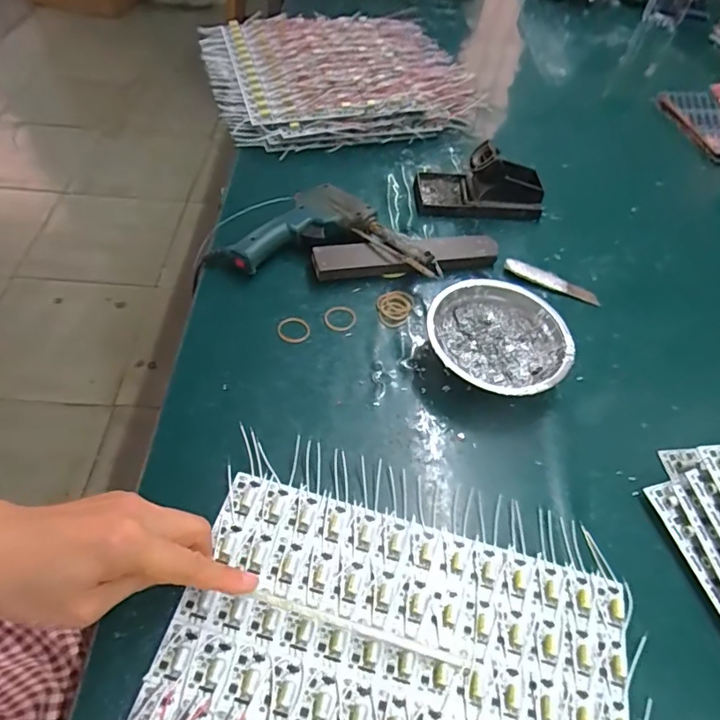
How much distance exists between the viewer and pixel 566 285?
539 mm

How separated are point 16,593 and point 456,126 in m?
0.699

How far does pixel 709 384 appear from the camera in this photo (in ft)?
1.578

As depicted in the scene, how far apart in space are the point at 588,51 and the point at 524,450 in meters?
1.133

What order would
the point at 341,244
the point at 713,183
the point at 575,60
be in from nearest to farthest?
the point at 341,244
the point at 713,183
the point at 575,60

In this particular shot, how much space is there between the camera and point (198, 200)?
5.366 ft

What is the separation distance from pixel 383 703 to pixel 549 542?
6.33 inches

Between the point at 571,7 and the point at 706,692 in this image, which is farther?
the point at 571,7

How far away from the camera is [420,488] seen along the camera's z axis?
15.40 inches

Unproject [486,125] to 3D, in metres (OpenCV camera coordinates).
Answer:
(0.177, -0.326, 0.699)

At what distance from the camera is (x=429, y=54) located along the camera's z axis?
0.722 meters

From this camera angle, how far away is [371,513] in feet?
1.228

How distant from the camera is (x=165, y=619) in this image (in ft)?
1.065

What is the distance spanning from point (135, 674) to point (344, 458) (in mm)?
193

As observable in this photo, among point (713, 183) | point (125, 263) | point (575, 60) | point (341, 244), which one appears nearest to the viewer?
point (341, 244)

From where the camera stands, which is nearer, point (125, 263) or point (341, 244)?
point (341, 244)

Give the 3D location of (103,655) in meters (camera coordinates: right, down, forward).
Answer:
(-0.160, 0.184, 0.313)

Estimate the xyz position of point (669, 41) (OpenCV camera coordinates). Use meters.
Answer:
(0.643, -0.663, 1.041)

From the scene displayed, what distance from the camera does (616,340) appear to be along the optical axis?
503 mm

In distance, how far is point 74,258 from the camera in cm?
149.5

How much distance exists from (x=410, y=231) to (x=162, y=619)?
0.451m

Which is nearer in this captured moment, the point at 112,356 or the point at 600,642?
the point at 600,642

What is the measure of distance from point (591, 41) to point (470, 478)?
1168mm
